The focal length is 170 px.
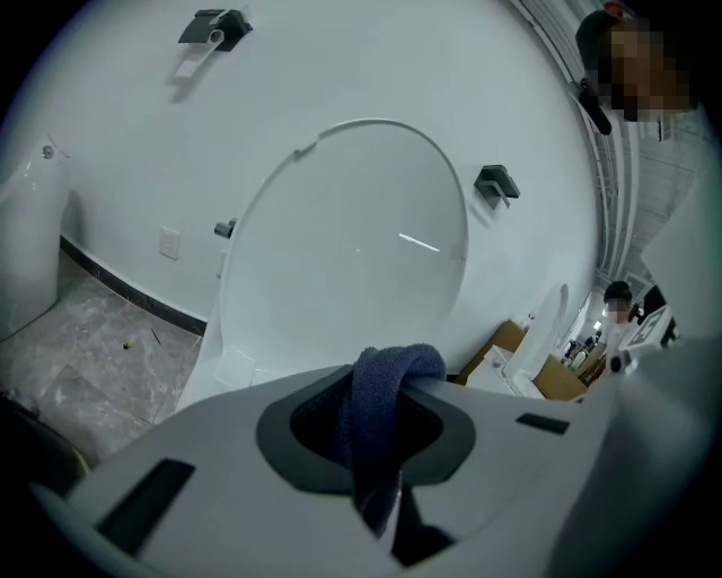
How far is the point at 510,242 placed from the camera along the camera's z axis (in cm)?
68.5

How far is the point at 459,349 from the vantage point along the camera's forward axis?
3.168ft

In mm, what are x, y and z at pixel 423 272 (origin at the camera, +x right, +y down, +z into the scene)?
(98, -20, 257)

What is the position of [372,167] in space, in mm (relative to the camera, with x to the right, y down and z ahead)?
(15, -151, 192)

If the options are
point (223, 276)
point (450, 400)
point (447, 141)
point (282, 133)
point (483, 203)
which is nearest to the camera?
point (450, 400)

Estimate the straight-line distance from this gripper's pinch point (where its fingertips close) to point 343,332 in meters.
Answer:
0.134

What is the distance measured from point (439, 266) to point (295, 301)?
8.89 inches

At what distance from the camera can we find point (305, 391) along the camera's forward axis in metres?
0.067

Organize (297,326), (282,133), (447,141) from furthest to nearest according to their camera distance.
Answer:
(447,141), (282,133), (297,326)

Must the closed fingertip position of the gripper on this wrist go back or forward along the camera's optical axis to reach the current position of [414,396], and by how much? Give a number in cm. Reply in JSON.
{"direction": "back", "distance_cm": 4.2}

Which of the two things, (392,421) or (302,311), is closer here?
(392,421)

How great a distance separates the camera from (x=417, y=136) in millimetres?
196

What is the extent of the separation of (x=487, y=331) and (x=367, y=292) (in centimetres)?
115.3

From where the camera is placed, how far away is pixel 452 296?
0.286 m

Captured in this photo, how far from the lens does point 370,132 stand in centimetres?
17.7

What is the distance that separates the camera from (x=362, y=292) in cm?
23.3

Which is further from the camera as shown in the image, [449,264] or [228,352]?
[449,264]

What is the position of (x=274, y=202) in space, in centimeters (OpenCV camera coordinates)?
(-9.7, -9.3, 16.8)

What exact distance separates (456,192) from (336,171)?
19.8 cm

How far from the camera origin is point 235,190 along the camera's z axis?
37.3cm

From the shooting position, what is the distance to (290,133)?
34.6 centimetres

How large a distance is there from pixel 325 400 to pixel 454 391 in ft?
0.198

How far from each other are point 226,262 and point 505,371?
98.8 centimetres

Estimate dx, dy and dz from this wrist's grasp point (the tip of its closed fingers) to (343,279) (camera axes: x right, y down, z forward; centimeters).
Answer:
(-3.1, -6.1, 10.9)

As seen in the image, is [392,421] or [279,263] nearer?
[392,421]

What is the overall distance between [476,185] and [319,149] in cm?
63.7

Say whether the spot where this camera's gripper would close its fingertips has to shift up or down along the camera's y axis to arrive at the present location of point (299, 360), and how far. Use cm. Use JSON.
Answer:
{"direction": "down", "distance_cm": 5.6}
